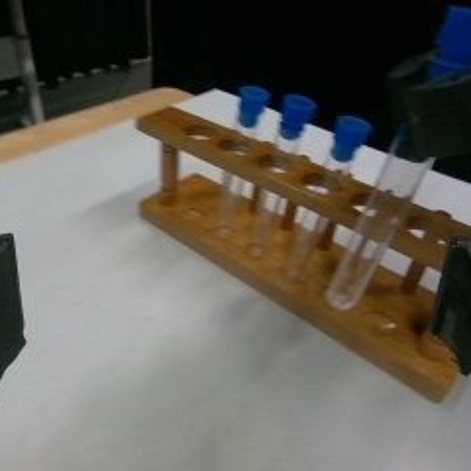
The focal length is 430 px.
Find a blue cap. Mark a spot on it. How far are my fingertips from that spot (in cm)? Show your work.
Where the fingertips would meet: at (222, 264), depth ≈ 11.4 cm
Blue cap: at (352, 132), depth ≈ 21.2 cm
Ahead = object depth - fingertip depth = 21.2 - 11.4 = 9.8 cm
Right of the fingertips ≈ 7.3 cm
Down from the fingertips ≈ -5.9 cm
Total distance = √(ahead² + right² + down²) = √(9.8² + 7.3² + (-5.9)²) = 13.6 cm
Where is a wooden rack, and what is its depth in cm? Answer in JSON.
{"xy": [381, 328], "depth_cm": 25.0}
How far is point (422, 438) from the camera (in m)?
0.213
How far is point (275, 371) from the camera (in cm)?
24.0
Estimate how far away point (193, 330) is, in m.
0.262
